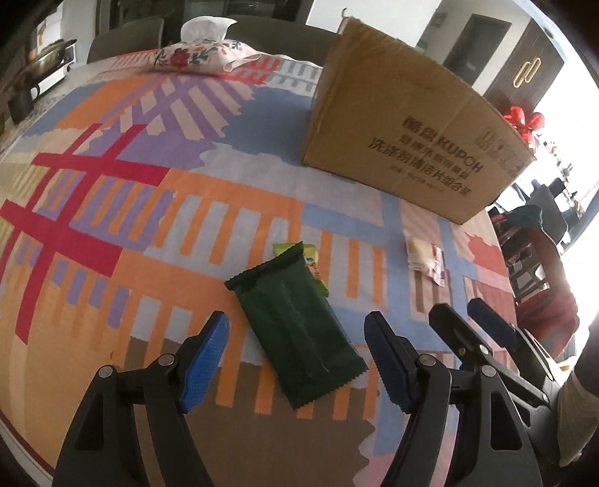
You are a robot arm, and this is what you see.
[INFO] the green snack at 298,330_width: 4.7 cm
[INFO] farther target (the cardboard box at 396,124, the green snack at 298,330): the cardboard box
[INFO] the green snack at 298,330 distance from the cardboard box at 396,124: 17.5 cm
